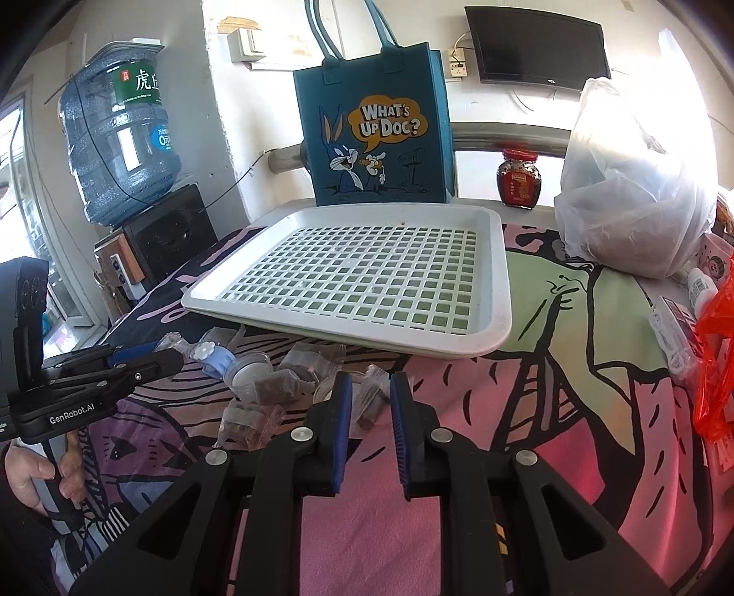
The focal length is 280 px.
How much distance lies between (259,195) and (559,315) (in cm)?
63.7

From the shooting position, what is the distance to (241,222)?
0.59 meters

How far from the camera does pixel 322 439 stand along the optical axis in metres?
0.08

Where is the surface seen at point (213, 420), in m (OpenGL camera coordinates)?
(-0.116, -0.084, -0.175)

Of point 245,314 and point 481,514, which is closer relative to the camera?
point 481,514

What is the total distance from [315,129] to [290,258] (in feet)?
0.92

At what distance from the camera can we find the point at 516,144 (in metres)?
0.40

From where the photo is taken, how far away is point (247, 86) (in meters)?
0.46

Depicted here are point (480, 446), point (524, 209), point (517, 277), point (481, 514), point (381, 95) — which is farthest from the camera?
point (524, 209)

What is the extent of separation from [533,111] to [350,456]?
163.7 centimetres

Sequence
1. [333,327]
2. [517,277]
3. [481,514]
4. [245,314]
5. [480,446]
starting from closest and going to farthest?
[481,514]
[480,446]
[333,327]
[245,314]
[517,277]

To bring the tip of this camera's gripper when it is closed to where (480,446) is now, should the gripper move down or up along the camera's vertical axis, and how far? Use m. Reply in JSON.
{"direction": "down", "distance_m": 0.042}

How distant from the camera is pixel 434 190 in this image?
1.410 ft

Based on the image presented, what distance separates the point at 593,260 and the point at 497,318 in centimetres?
19.8

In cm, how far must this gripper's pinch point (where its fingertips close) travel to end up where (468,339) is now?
6.7

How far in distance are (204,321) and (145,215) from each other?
1.121 ft

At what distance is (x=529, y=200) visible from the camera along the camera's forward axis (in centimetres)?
40.5

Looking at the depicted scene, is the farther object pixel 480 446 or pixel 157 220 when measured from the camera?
pixel 157 220

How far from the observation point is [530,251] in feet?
0.97

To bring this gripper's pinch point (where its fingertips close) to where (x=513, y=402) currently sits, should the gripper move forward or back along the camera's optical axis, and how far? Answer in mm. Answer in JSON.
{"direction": "forward", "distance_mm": 23}

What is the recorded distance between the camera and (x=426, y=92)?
33.2 cm

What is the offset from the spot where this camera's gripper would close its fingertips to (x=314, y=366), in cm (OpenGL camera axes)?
(-3.8, -0.4, -5.8)

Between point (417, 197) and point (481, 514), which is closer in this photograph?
point (481, 514)

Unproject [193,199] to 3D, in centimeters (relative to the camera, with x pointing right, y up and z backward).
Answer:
(-39.0, 24.1, -50.6)

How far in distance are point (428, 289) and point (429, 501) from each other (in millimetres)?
174

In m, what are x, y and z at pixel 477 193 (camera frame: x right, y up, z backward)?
(0.629, 0.665, -1.457)

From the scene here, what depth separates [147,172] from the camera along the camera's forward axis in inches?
14.73
